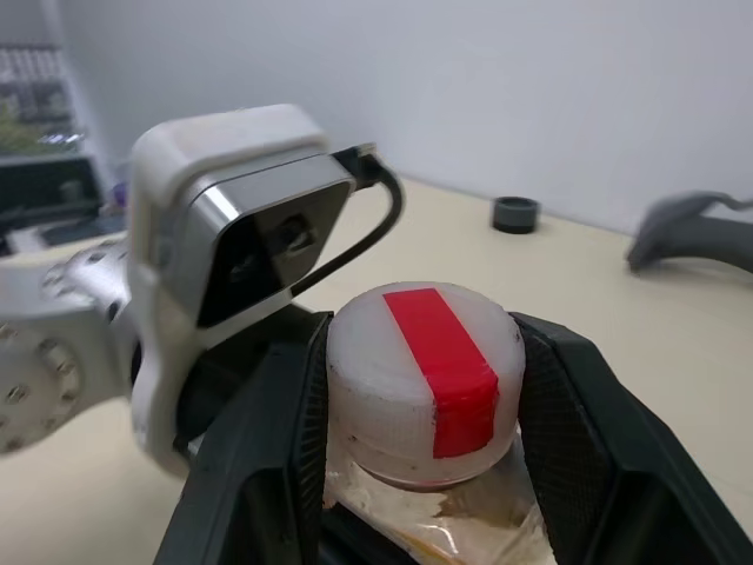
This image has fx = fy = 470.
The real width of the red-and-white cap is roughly 1.3 inches.
